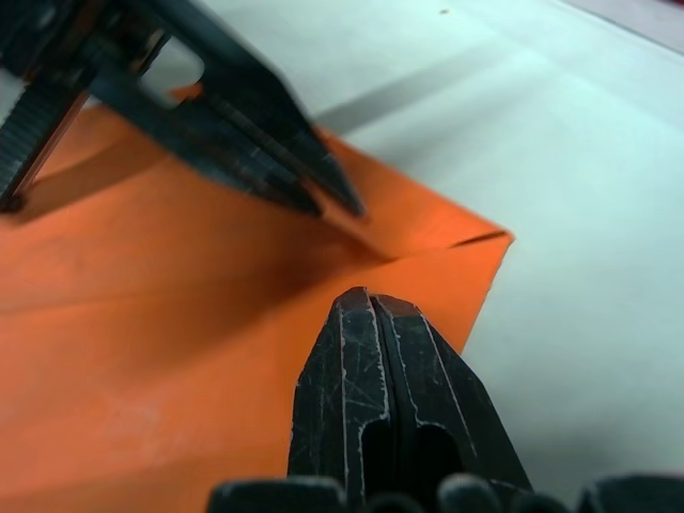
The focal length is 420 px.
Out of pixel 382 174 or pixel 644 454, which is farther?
pixel 382 174

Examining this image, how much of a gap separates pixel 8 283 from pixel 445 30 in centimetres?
19.2

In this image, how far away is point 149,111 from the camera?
10.5cm

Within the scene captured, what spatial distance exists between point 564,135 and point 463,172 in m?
0.045

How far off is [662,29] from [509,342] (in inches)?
6.98

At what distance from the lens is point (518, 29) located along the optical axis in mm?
189

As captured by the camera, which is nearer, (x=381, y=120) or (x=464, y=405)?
(x=464, y=405)

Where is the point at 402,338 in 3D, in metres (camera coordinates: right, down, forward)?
(0.010, 0.015, 0.073)

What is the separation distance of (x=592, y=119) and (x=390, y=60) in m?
0.083

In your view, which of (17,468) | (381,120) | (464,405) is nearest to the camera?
(464,405)

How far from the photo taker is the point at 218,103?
0.340 feet

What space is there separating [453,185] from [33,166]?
0.123 metres

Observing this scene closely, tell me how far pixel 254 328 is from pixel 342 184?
0.045 metres

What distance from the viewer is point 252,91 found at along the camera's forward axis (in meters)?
0.103

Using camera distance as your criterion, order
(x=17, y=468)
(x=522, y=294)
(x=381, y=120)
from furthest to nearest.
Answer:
(x=381, y=120), (x=522, y=294), (x=17, y=468)

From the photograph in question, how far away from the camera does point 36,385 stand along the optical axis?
9.9cm

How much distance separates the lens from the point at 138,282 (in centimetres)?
11.4

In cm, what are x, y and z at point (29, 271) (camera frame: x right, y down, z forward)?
(-8.6, 0.5, 11.3)

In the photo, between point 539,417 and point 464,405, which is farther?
point 539,417

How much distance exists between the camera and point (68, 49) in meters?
0.097

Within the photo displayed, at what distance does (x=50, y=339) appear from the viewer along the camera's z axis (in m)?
0.105

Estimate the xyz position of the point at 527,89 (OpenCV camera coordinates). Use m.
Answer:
(0.074, -0.066, 0.166)

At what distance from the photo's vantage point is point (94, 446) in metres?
0.093
